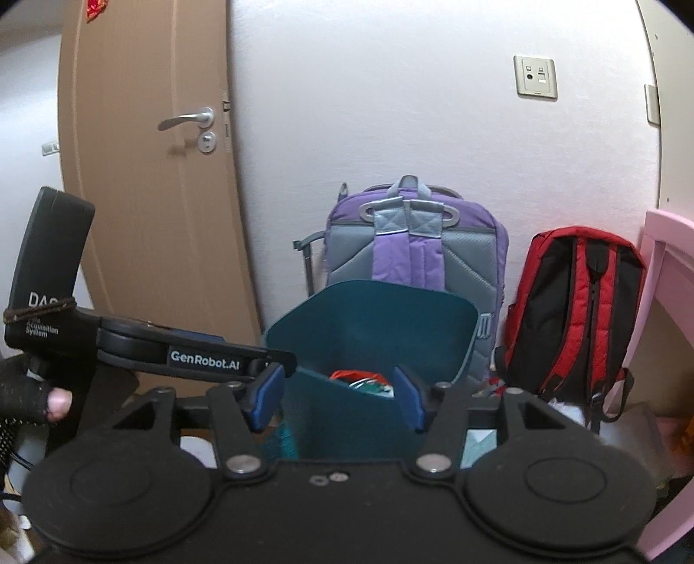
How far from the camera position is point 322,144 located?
0.621m

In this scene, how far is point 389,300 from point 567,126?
455 mm

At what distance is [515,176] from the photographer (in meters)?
0.502

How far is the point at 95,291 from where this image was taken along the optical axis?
99.0cm

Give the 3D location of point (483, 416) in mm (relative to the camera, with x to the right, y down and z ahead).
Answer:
(40, 34, 81)

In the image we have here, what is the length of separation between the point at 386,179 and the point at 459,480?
619 millimetres

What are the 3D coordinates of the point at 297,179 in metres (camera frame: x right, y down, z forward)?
(-0.104, -0.257, 0.676)

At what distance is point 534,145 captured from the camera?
1.508 ft

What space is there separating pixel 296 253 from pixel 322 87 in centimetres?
37.8

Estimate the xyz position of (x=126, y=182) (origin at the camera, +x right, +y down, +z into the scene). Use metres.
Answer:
(-0.628, -0.326, 0.735)

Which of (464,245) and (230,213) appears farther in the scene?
(230,213)

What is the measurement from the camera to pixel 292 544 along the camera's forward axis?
3.8 centimetres

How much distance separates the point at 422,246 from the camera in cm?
45.1

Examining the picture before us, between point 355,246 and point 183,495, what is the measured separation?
0.478 m

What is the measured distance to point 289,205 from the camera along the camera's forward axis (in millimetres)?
710

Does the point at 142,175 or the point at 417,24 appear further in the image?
the point at 142,175

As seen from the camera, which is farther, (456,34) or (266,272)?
(266,272)

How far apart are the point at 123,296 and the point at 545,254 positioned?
1.228 meters

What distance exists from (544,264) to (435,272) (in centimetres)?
21.4

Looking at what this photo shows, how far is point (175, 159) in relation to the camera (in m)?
0.674

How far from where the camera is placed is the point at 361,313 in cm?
46.8
